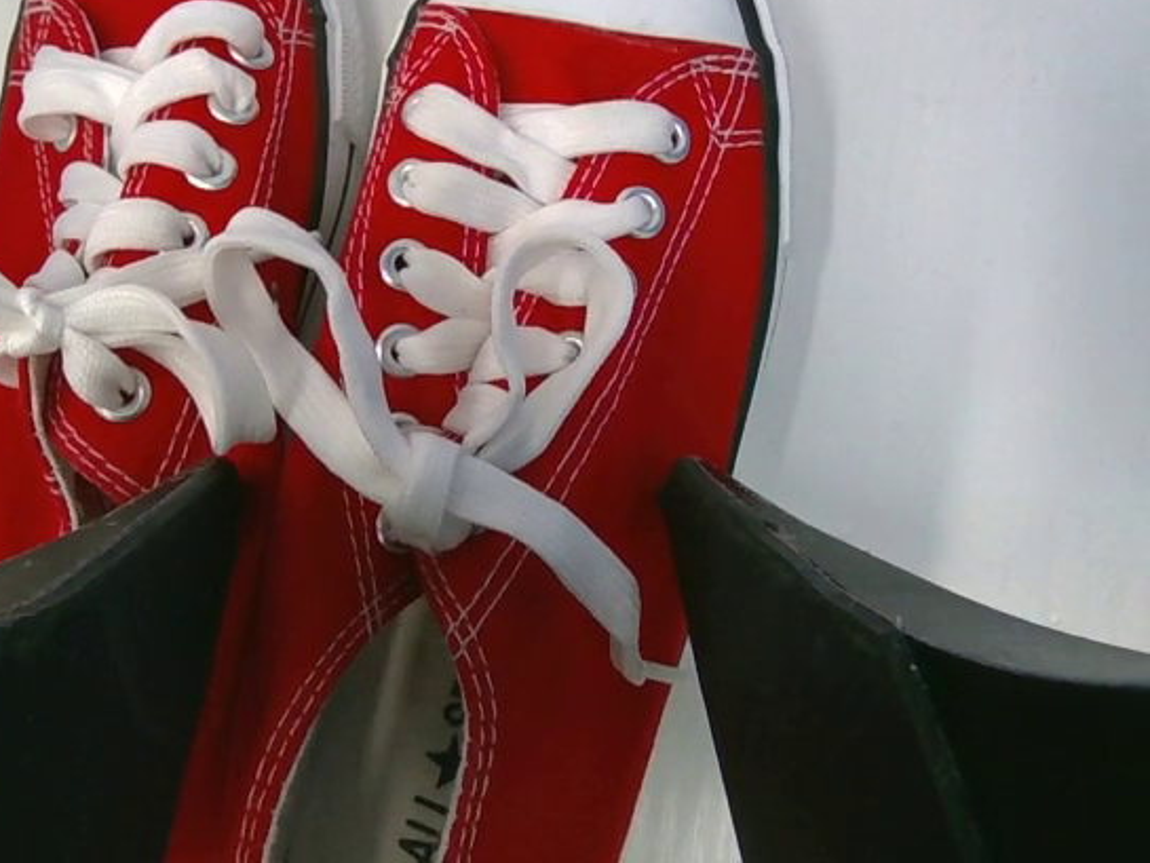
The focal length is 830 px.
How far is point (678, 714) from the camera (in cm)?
17.0
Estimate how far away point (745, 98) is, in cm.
15.9
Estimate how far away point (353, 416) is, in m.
0.130
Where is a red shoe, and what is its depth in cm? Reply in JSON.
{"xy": [581, 140], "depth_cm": 15.3}
